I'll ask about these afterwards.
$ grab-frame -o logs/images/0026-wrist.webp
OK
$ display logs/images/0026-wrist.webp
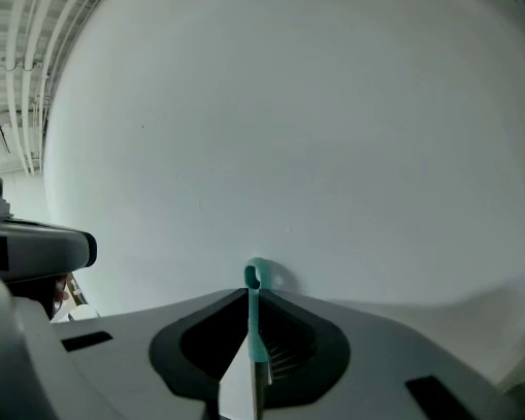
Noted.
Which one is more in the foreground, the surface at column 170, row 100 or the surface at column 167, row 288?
the surface at column 170, row 100
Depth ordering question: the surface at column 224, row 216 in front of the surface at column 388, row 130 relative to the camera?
no
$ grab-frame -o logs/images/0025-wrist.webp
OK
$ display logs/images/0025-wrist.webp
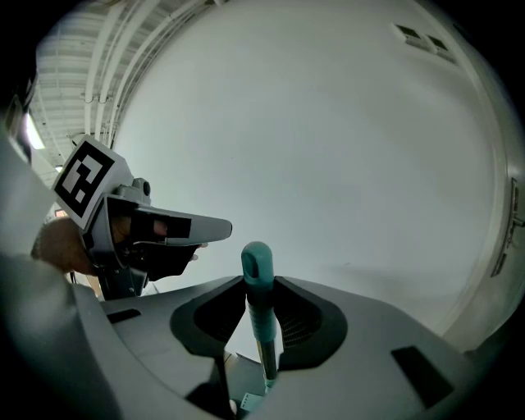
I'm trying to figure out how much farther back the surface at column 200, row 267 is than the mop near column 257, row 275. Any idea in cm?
33.1 cm
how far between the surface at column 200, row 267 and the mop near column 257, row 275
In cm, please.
43.7 cm
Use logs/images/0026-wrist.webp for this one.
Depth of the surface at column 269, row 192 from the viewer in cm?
10.8 cm
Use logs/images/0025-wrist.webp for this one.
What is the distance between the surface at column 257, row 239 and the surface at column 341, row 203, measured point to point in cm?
19.2 cm
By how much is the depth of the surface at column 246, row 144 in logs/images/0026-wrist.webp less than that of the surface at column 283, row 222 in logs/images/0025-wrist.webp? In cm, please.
14.5 cm
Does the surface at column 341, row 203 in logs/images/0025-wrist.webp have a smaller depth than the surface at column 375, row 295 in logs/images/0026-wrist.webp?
no
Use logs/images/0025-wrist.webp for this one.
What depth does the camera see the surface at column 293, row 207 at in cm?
23.6 cm
